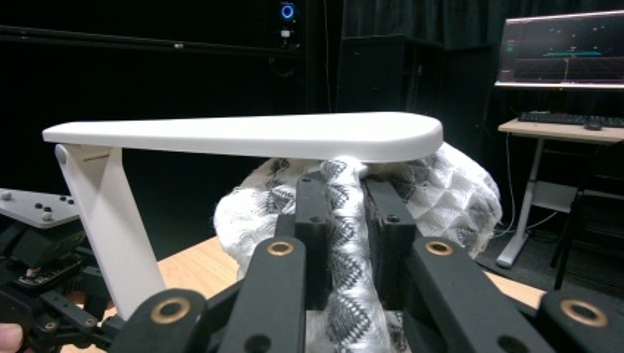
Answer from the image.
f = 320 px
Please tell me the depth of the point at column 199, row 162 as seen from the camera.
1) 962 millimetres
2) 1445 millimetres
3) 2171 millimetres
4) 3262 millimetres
2) 1445 millimetres
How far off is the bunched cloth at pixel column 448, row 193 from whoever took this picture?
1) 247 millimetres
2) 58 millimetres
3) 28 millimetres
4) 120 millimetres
4) 120 millimetres
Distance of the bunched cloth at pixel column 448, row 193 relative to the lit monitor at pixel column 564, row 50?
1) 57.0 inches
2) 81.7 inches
2) 81.7 inches
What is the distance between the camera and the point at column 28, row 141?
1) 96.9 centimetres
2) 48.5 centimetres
1) 96.9 centimetres
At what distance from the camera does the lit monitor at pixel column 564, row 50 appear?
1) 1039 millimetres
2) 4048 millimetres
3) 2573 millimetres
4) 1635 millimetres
4) 1635 millimetres
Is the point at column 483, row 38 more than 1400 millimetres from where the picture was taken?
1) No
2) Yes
2) Yes
